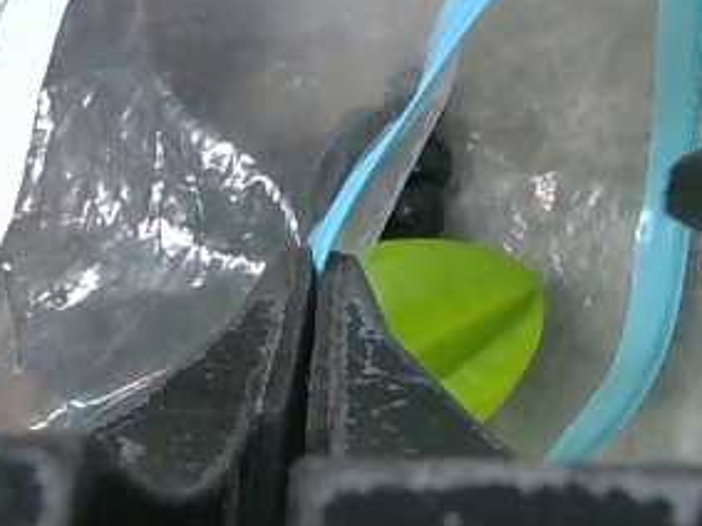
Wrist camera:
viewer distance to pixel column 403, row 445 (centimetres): 8.1
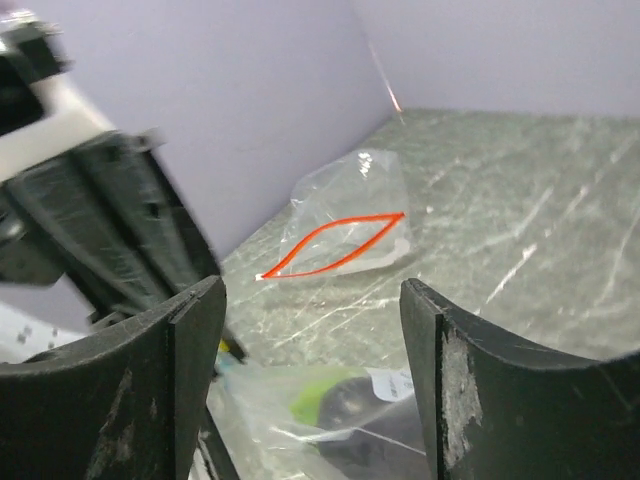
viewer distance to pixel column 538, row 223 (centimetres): 49.7
